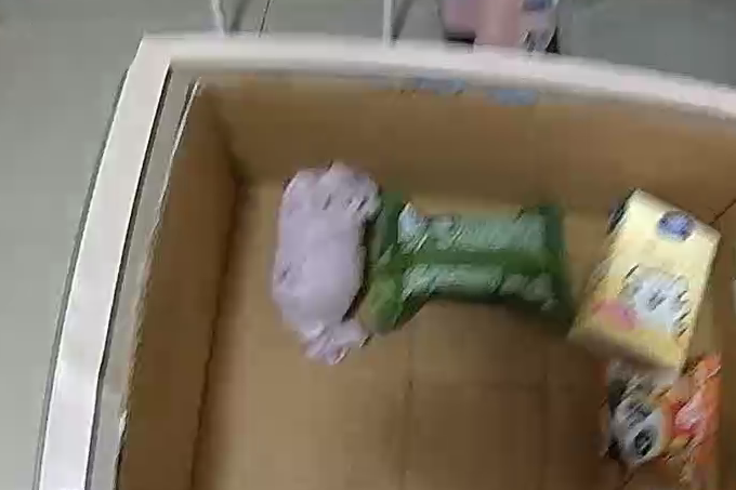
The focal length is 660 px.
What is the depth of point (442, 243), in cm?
37.3
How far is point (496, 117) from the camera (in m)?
0.346
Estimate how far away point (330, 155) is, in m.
0.396
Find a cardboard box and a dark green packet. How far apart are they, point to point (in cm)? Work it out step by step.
Cardboard box: pixel (430, 480), depth ≈ 37.9 cm
Dark green packet: pixel (509, 261), depth ≈ 37.7 cm
Difference across the image ≈ 13.6 cm
Depth difference = 37.9 - 37.7 = 0.2 cm
Straight-line distance = √(difference across the image² + depth difference²) = √(13.6² + 0.2²) = 13.6 cm
